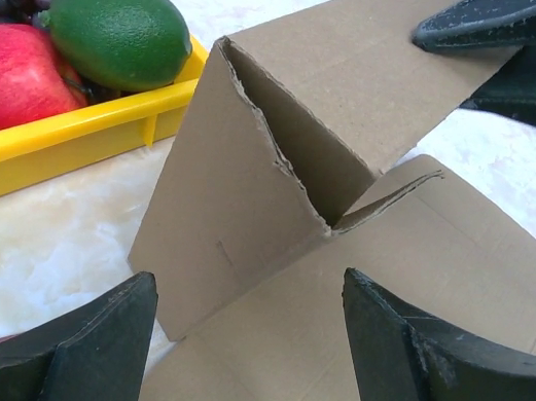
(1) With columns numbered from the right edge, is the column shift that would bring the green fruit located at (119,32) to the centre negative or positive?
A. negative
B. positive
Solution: A
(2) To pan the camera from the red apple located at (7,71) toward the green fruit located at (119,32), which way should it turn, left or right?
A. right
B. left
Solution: A
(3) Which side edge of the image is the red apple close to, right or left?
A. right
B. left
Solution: B
